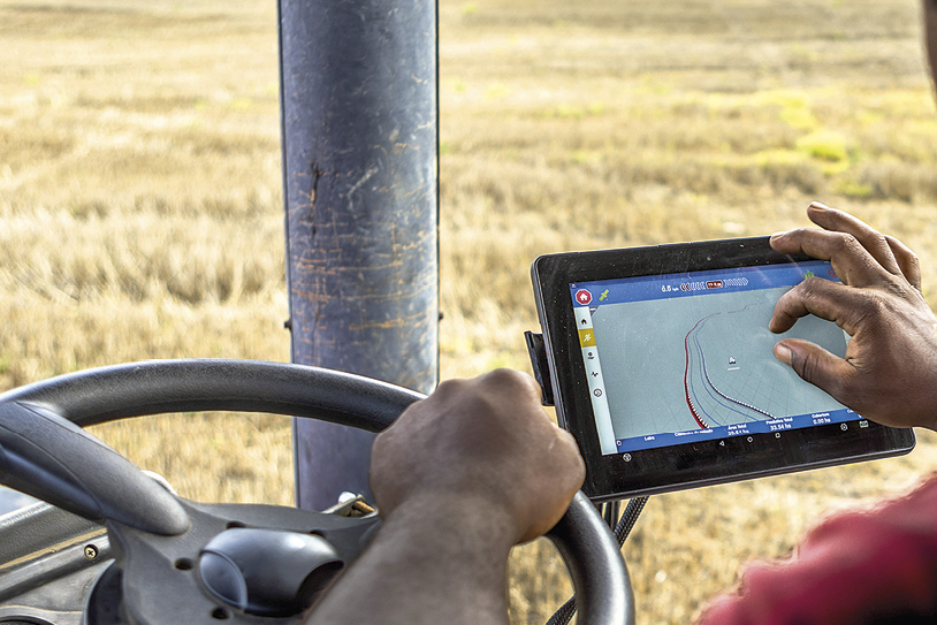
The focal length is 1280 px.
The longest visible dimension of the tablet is 27.0 cm.
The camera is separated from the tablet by 88.4 cm.
